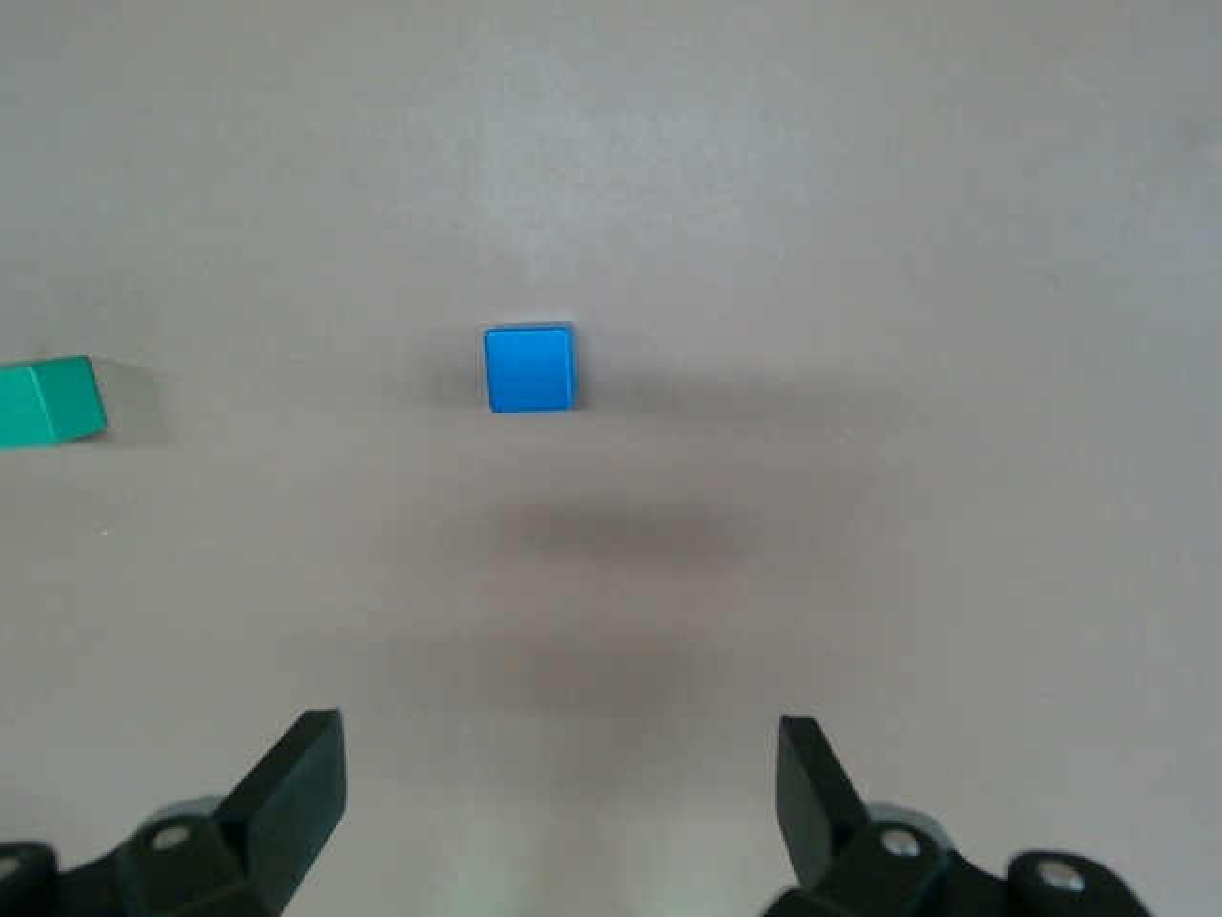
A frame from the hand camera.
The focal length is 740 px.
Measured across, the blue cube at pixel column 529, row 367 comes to 5.2 cm.
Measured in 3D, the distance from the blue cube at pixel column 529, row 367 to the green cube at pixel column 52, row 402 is 30.0 cm.
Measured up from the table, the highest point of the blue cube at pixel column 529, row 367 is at 4.4 cm.
